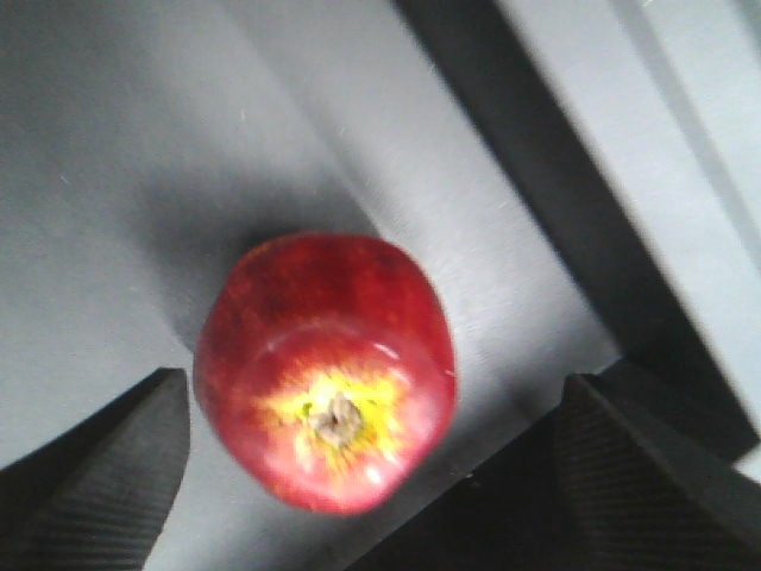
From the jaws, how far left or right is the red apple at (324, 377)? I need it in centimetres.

left: 1.3 cm

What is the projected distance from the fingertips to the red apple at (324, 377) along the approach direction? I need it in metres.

0.018 m

